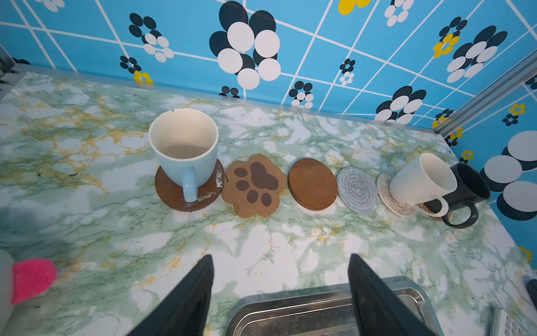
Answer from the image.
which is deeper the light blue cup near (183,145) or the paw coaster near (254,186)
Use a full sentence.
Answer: Of the light blue cup near (183,145) and the paw coaster near (254,186), the one farther from the camera is the paw coaster.
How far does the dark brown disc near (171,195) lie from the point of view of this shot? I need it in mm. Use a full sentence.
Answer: The distance from the camera to the dark brown disc near (171,195) is 314 millimetres.
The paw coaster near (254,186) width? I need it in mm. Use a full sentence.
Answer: The true width of the paw coaster near (254,186) is 123 millimetres.
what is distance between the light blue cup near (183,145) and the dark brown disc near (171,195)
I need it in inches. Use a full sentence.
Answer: The estimated distance from the dark brown disc near (171,195) to the light blue cup near (183,145) is 3.2 inches.
